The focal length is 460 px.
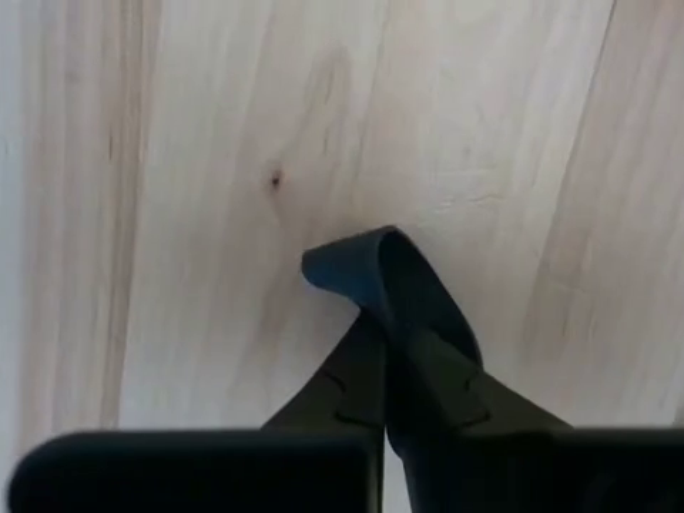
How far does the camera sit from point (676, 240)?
4.20 inches

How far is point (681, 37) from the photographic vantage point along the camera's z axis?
98mm

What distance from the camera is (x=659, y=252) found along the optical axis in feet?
0.352

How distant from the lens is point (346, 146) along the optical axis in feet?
0.332

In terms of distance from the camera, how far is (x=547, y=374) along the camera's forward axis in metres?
0.113

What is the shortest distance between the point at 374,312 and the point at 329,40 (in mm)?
58

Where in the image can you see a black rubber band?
(382,278)

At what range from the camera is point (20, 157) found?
0.101 m

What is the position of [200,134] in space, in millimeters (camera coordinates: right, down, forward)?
(-31, -26, 100)

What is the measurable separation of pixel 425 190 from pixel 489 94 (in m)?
0.024

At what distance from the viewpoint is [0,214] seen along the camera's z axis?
10.3cm

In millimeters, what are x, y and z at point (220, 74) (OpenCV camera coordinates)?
(-26, -38, 98)

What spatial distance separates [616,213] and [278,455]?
3.98 inches

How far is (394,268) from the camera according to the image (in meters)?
0.101

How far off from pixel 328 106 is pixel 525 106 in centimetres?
4.3
